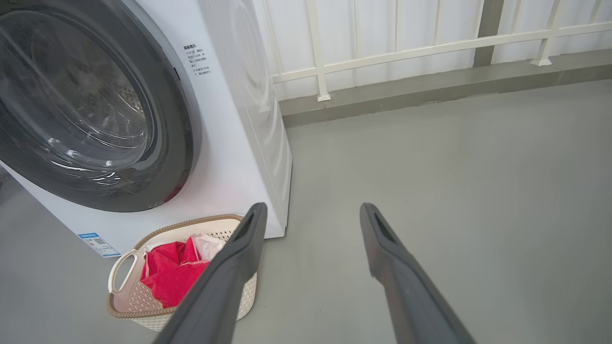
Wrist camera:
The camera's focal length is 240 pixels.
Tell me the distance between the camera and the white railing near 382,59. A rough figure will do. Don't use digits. One thousand fifty-nine millimetres.
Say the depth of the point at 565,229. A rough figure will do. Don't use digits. Four hundred sixty-four millimetres.
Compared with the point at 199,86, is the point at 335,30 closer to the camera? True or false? False.
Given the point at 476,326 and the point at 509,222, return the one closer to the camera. The point at 476,326.
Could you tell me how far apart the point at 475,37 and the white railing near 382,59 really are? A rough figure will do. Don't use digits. Four hundred sixty-six millimetres.
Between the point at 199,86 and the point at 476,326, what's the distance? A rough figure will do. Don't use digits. Six hundred seven millimetres.
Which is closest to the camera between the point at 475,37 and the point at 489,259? The point at 489,259.
